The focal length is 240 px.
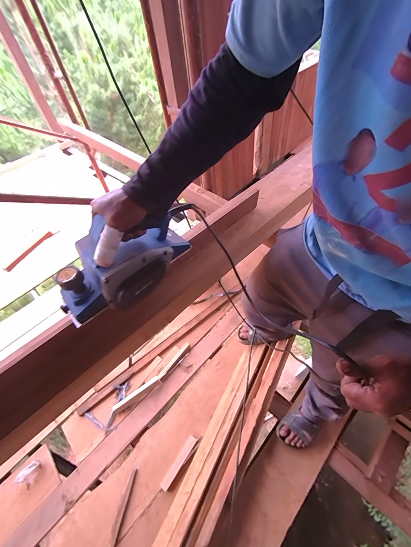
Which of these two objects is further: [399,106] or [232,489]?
[232,489]

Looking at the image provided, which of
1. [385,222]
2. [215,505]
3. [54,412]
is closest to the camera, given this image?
[385,222]

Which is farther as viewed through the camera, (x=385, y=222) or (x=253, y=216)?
(x=253, y=216)

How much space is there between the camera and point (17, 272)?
63.05 inches

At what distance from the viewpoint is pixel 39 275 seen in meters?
1.637

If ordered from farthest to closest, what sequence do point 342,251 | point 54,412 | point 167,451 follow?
point 167,451 → point 54,412 → point 342,251

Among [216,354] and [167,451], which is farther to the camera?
[216,354]

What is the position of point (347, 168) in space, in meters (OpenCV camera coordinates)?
(0.163, -0.121, 0.276)

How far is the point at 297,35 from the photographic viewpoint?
24.7 centimetres

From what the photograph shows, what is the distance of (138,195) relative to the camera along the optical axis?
37.2 centimetres

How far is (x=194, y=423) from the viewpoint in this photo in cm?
100.1

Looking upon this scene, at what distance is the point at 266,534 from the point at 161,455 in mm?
428

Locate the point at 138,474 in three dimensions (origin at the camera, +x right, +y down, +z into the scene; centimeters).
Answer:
(-25.5, 76.4, 91.4)

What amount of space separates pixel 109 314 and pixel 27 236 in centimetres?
167.1

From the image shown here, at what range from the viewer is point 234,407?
0.962 meters

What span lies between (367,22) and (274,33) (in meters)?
0.103

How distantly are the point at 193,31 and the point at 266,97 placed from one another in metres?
0.430

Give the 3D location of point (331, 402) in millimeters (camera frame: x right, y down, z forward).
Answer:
(392, 401, 747)

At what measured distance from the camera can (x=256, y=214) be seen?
2.248 feet

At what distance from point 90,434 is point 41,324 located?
2.238ft

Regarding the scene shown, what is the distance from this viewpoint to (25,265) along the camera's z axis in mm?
1638

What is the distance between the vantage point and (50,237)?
1749mm

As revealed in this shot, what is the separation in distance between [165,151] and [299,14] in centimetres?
20.8
